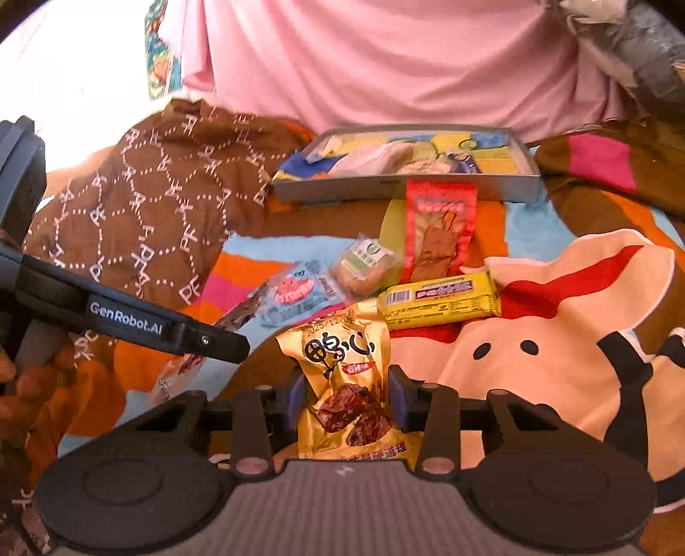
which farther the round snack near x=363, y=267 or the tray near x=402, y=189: the tray
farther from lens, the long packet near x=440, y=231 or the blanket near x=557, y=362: the long packet
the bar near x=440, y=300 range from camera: 25.9 centimeters
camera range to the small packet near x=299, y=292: 31.4 centimeters
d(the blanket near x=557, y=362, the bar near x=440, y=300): 11.4 centimeters
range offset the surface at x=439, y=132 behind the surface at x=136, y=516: 47.1 centimeters
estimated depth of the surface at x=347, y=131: 55.6 centimeters
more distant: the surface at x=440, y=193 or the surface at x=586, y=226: the surface at x=440, y=193
